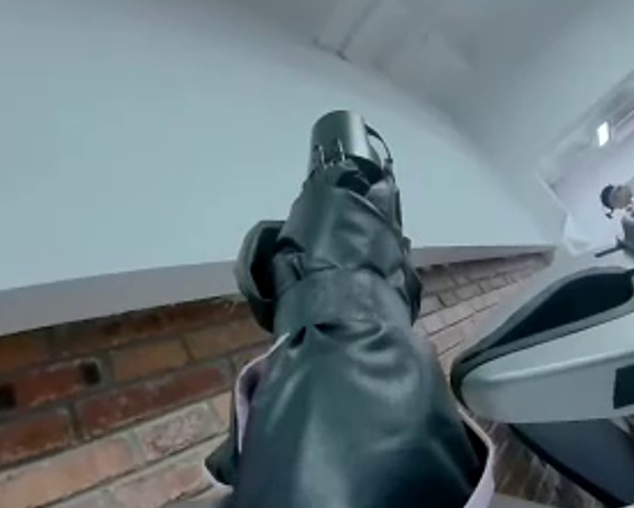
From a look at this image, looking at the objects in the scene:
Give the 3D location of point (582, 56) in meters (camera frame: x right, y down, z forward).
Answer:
(2.080, -1.711, 2.263)

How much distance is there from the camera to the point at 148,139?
1.844 feet

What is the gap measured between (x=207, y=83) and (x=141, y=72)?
6.46 inches

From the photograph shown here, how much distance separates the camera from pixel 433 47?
7.974 feet

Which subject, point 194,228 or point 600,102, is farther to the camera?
point 600,102

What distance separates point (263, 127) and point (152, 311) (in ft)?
1.625

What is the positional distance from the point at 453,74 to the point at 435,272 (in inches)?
94.95

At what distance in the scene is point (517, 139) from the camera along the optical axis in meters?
2.729

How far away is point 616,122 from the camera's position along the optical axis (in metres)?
3.754

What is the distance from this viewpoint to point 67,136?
0.468 m

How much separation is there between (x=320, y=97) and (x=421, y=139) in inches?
27.47

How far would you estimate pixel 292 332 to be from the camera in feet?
0.314

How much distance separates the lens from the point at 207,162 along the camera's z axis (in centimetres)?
60.6

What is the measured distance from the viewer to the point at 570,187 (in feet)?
13.989

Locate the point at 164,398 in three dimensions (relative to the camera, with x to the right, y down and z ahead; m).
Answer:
(-0.215, 0.193, 0.435)

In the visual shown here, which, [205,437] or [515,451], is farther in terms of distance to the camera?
[515,451]

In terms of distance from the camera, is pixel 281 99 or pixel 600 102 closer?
pixel 281 99
